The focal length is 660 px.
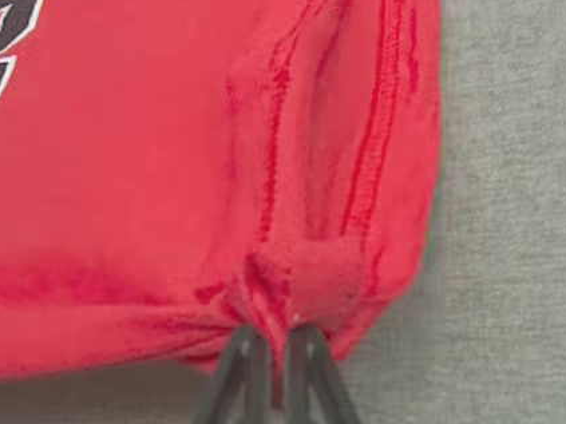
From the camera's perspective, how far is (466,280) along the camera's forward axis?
5.79 inches

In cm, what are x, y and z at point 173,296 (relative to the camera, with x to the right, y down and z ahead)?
(-2.5, 1.9, 14.5)

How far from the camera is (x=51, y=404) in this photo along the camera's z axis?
0.165 meters

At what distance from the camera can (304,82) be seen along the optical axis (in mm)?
161

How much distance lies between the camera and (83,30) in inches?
8.15

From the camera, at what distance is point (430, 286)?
14.9 centimetres

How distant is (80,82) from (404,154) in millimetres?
98

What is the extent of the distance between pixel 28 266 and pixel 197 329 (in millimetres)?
57

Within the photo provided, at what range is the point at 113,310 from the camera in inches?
5.79

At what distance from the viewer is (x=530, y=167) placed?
0.156 m

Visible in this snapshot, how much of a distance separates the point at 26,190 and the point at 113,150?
2.7 cm

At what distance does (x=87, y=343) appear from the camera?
14.4 cm

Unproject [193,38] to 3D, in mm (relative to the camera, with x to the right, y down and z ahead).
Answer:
(-26, -49, 191)

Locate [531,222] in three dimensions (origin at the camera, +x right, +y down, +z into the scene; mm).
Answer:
(55, 3, 149)

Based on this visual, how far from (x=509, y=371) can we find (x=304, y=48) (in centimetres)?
9.0

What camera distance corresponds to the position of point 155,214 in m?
0.161
